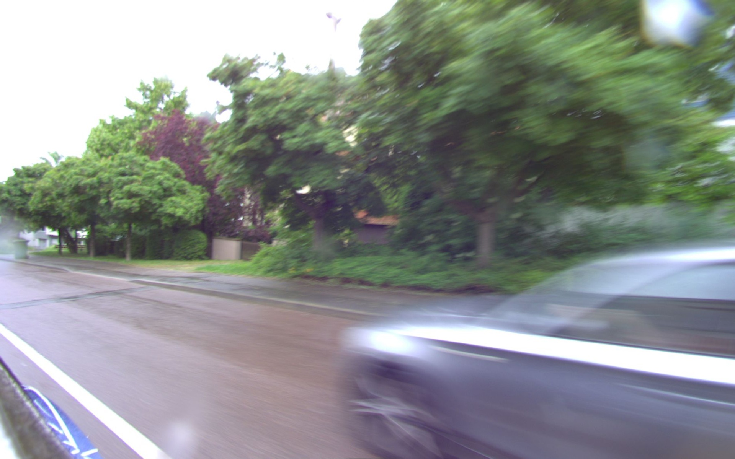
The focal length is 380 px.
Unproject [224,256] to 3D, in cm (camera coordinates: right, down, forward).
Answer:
(-701, 139, 1950)

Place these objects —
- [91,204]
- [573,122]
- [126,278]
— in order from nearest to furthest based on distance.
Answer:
[573,122], [126,278], [91,204]

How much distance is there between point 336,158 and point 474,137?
24.8 feet

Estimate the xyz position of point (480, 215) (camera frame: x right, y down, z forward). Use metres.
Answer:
(2.99, -0.30, 9.63)

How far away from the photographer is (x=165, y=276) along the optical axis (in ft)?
41.8

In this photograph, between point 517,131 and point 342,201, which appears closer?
point 517,131

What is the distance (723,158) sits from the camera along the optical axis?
8.07 m

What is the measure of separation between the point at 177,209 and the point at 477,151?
629 inches

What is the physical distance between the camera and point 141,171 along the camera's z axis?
18597mm

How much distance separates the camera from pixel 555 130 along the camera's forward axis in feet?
19.4

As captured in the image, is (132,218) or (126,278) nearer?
(126,278)

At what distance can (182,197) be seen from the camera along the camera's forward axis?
19.3 metres

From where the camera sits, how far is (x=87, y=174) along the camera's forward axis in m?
17.6

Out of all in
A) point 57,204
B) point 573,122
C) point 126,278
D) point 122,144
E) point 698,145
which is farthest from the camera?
point 122,144

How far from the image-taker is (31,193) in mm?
20261

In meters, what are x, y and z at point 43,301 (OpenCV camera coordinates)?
(-7.39, 1.66, 8.86)

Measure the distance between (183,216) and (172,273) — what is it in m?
5.82

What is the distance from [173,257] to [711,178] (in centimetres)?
2110

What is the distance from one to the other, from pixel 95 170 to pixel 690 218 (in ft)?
72.1

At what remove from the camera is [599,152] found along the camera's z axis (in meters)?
6.47

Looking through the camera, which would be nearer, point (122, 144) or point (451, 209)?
point (451, 209)

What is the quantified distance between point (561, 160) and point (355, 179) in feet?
19.0

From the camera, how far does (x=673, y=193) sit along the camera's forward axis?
8.36 metres
